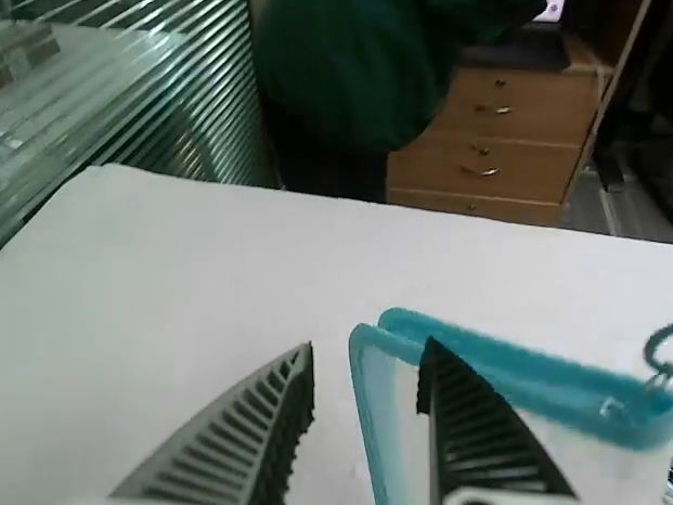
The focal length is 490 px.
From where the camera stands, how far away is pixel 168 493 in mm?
78

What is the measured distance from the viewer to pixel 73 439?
0.39m

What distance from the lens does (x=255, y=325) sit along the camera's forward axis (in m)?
0.47

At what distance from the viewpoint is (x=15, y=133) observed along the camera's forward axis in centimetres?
64.8

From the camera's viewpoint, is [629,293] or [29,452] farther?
[629,293]

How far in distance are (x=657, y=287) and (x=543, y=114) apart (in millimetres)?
1002

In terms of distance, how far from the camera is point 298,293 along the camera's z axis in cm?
50.2

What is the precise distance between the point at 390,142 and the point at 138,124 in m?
0.46

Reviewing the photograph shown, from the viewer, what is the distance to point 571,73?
1.30 metres

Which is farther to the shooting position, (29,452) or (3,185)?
(3,185)

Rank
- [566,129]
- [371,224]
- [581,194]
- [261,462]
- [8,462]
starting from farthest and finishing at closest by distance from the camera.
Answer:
[581,194]
[566,129]
[371,224]
[8,462]
[261,462]

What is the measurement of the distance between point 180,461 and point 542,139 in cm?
153.6

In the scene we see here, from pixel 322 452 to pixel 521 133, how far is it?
4.228 ft

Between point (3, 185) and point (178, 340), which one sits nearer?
point (178, 340)

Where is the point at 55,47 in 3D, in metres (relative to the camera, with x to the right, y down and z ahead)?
(-0.389, -0.284, 0.684)

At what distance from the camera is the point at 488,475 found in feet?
0.28

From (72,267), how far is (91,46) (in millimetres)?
406

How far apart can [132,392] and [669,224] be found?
6.276 feet

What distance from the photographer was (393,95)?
0.87 m

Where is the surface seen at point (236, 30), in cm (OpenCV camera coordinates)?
(-23.3, -51.8, 115.5)

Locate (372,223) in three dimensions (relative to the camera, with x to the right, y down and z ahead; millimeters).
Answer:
(42, -34, 579)

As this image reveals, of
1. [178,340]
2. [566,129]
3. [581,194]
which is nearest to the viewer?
[178,340]

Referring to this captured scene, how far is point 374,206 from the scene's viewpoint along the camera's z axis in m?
0.60
